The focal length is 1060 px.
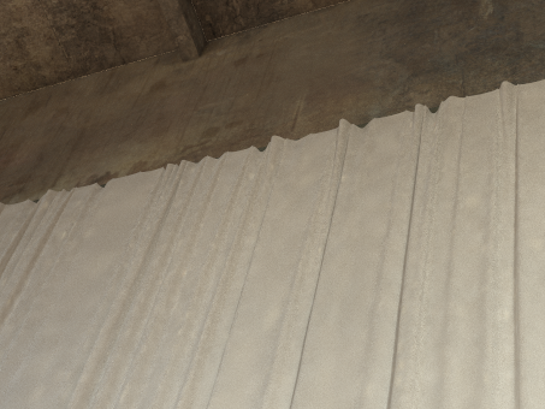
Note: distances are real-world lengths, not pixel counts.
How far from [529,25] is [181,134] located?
3.09m

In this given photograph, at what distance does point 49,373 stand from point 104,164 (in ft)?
10.8

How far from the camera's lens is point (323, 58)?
10.2m

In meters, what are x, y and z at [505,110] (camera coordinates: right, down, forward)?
(1.62, -0.64, 7.89)

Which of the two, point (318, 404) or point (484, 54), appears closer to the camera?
point (318, 404)

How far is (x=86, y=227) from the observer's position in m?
8.60

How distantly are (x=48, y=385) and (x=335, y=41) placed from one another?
192 inches

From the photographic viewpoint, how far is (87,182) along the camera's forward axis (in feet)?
31.9

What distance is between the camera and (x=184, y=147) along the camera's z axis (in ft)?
31.6

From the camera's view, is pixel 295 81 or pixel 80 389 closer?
pixel 80 389

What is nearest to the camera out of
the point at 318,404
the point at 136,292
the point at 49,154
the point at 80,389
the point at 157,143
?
the point at 318,404

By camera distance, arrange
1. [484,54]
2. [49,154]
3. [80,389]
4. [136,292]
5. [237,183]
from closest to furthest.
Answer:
[80,389], [136,292], [237,183], [484,54], [49,154]

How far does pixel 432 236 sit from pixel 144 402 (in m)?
2.13

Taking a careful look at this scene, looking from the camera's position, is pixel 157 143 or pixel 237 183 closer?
pixel 237 183

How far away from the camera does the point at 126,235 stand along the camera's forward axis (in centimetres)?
828

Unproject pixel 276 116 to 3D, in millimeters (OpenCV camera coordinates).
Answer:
(18, -755, 9517)

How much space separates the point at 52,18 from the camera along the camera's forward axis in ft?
38.4

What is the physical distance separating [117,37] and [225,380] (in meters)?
6.27

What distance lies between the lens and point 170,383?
6.51 m

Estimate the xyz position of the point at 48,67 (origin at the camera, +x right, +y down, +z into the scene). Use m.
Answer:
(-2.52, -1.53, 12.04)

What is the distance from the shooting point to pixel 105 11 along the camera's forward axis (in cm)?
1156

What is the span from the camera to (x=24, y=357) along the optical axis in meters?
7.30

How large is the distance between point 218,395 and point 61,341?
1623 millimetres
